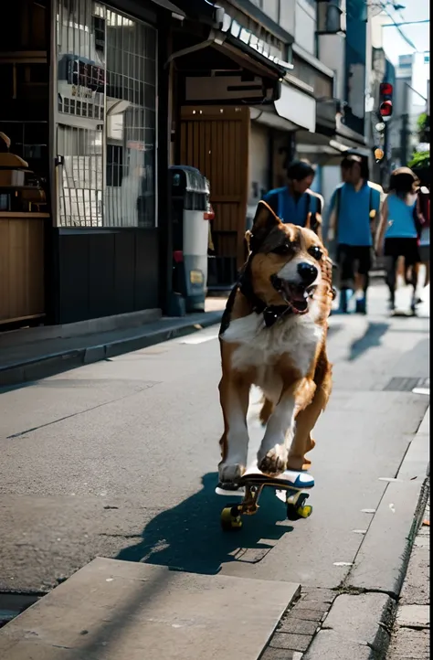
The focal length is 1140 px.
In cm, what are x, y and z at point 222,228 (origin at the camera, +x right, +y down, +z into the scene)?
(10, -166, 1870)

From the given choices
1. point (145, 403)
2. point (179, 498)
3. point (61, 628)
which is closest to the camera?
point (61, 628)

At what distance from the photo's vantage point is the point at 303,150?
28.7m

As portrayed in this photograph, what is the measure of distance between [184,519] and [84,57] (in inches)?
335

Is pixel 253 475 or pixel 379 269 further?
pixel 379 269

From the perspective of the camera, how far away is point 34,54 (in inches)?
492

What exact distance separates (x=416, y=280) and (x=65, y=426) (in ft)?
30.0

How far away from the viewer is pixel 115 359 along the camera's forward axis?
11.5m

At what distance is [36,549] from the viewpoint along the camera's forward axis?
189 inches

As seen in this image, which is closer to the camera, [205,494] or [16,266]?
[205,494]

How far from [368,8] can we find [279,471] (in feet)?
8.77

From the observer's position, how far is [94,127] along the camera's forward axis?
13.1m

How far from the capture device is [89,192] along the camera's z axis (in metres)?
13.3

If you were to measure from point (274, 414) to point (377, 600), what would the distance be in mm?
1021

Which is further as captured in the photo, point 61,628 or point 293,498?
point 293,498

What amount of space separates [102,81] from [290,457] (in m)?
8.41

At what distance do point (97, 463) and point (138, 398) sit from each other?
8.14ft

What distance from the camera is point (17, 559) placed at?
466 centimetres

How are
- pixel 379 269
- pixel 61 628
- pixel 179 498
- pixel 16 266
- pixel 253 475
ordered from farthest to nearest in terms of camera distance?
pixel 379 269, pixel 16 266, pixel 179 498, pixel 253 475, pixel 61 628

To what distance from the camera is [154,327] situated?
13.8m

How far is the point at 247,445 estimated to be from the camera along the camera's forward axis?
5004 millimetres

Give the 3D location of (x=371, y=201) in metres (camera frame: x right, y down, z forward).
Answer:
(1.92, -1.59, 14.09)

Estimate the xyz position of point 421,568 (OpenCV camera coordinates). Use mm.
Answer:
(870, 1010, 4832)
